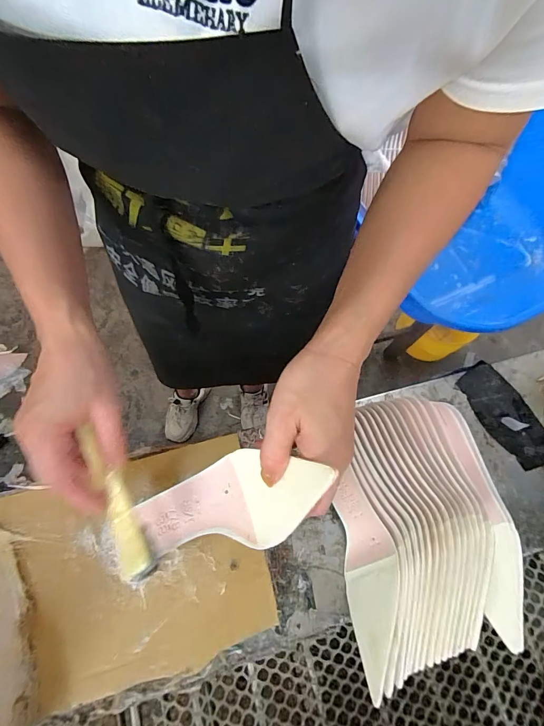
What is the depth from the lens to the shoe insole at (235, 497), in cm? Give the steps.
Edge pixels: (156, 558), (323, 465)
True size across the view ≈ 15.1 cm
Size in pixels = √((323 - 156)² + (558 - 465)²) = 191 px
Focal length ≈ 340 px
Distance = focal length · true size / size in pixels = 340 · 15.1 / 191 = 26.9 cm
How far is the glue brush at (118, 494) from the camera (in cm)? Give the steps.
Edge pixels: (89, 424), (141, 580)
True size across the view ≈ 12.9 cm
Size in pixels = √((141 - 89)² + (580 - 424)²) = 164 px
Distance = focal length · true size / size in pixels = 340 · 12.9 / 164 = 26.7 cm
